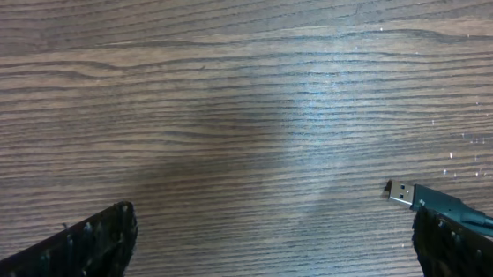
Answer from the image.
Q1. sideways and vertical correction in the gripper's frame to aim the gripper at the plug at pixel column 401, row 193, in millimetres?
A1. right 71 and down 38

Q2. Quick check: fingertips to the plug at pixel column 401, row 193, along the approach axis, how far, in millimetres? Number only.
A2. 58

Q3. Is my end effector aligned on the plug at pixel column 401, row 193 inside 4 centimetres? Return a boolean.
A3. False

